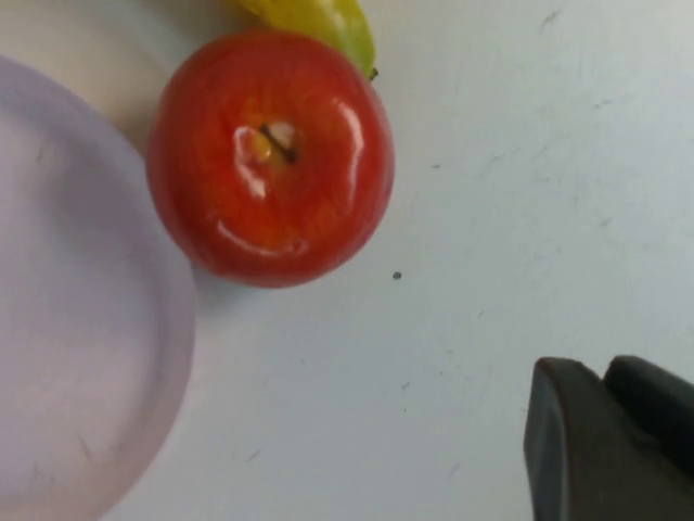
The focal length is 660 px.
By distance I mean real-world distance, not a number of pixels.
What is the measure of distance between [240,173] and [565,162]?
0.16 m

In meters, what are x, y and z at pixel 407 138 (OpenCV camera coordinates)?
(0.027, -0.057, 0.274)

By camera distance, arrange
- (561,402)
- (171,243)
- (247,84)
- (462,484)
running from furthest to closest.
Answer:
(462,484) > (171,243) > (247,84) > (561,402)

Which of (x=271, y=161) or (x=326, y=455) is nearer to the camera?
(x=271, y=161)

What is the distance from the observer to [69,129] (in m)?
0.24

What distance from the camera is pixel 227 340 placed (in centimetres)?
26.4

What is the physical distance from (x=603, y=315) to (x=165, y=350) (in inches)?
7.43

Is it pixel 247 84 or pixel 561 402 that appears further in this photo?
pixel 247 84

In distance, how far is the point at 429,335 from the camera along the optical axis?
0.28 m

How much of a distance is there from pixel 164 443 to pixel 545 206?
187 mm

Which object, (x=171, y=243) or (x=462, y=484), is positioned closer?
(x=171, y=243)

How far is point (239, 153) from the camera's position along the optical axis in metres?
0.19

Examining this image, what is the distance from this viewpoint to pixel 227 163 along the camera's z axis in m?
0.18

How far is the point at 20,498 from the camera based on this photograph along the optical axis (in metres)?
0.26

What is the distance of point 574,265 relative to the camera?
11.42 inches

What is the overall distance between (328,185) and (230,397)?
4.60 inches

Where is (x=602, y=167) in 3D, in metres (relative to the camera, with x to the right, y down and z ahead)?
(0.112, -0.047, 0.288)

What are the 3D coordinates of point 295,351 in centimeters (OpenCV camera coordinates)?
(-2.0, 3.2, 27.2)

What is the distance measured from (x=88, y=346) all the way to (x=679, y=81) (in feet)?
0.90

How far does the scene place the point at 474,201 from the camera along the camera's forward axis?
11.01 inches

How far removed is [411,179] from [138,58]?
117 millimetres

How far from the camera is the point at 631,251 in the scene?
11.57 inches

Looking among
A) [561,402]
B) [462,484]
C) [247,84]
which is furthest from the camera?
[462,484]
